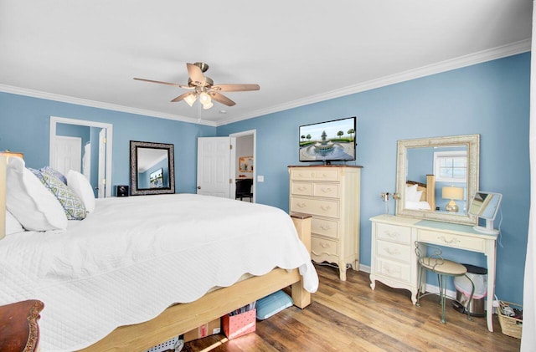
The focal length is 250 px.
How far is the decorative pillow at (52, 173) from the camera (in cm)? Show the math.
Endpoints: (40, 168), (66, 182)
True size ≈ 22.9 cm
Size in pixels = sqrt((66 - 40)^2 + (182 - 168)^2) = 30 px
Distance from the camera = focal length * true size / size in pixels = 250 * 22.9 / 30 = 190.8 cm
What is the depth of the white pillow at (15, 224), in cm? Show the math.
Endpoints: (7, 210), (7, 235)
True size ≈ 12.2 cm
Size in pixels = 235 - 210 = 25 px
Distance from the camera = focal length * true size / size in pixels = 250 * 12.2 / 25 = 122.0 cm
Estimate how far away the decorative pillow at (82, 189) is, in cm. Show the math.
Endpoints: (69, 170), (94, 208)
True size ≈ 35.2 cm
Size in pixels = sqrt((94 - 69)^2 + (208 - 170)^2) = 45 px
Distance from the camera = focal length * true size / size in pixels = 250 * 35.2 / 45 = 195.6 cm
